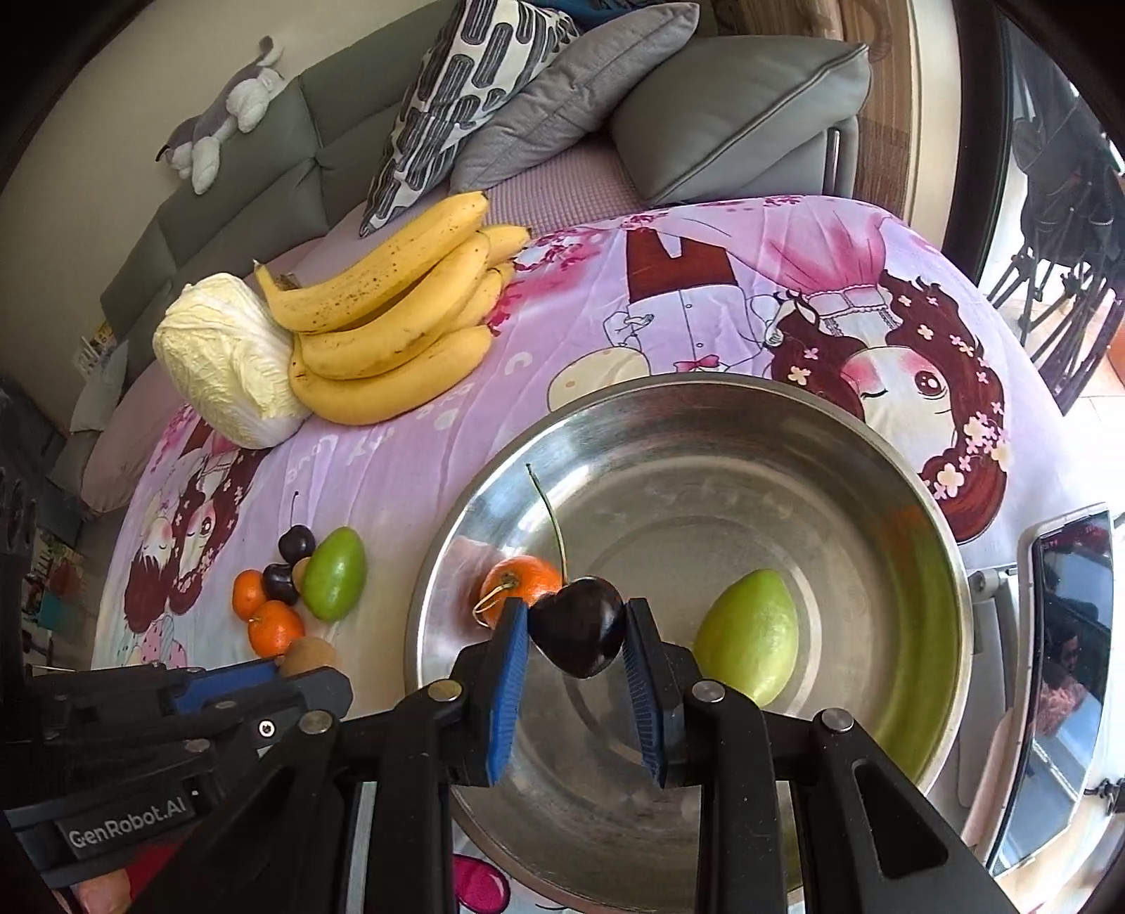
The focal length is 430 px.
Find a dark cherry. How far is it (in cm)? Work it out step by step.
Pixel: (581, 626)
Edges: (541, 652), (624, 604)
Span in the image = √((624 − 541)² + (652 − 604)²) = 96 px
True span ≈ 2.7 cm
Depth = focal length × true span / span in the image = 430 × 2.7 / 96 = 12.1 cm
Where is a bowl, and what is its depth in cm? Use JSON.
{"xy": [704, 401], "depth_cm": 19.6}
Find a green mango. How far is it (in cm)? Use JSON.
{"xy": [753, 644], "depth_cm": 13.4}
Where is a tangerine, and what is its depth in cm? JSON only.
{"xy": [524, 581], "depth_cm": 17.4}
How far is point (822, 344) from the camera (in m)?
0.216
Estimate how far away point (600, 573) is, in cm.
19.9
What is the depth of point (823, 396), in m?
0.199
